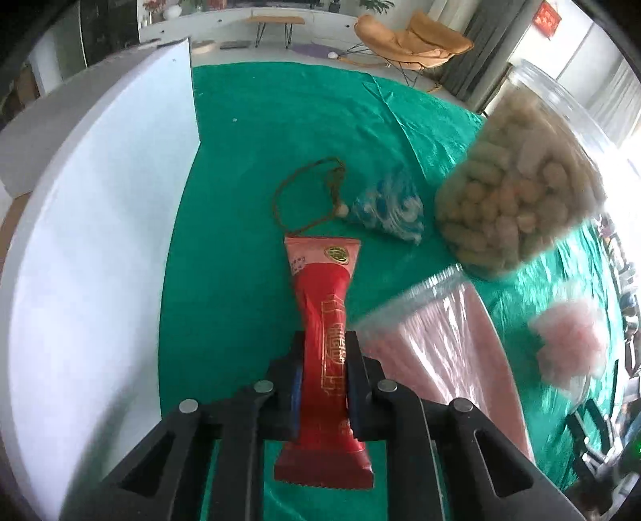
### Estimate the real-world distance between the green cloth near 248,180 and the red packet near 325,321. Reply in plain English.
Roughly 13.1 cm.

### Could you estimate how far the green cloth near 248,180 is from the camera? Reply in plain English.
Estimated at 18.2 cm.

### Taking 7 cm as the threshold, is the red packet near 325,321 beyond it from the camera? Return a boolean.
True

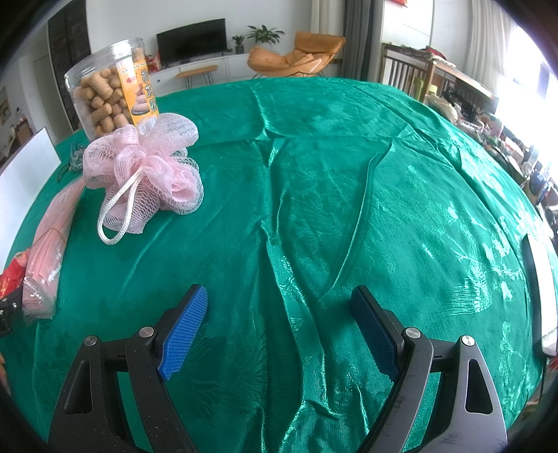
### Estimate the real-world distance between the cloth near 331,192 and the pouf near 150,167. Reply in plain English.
Roughly 13.3 cm.

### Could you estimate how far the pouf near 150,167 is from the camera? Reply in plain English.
Estimated at 11.5 cm.

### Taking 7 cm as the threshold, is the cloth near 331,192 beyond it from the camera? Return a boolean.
True

